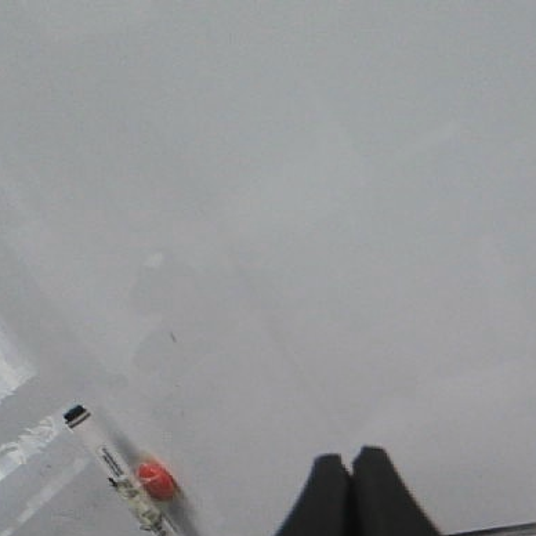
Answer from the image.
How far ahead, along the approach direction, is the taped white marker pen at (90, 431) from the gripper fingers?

30.2 cm

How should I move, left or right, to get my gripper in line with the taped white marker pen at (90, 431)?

left

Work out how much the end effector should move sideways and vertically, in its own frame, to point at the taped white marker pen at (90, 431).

left by 17.3 cm and down by 16.0 cm

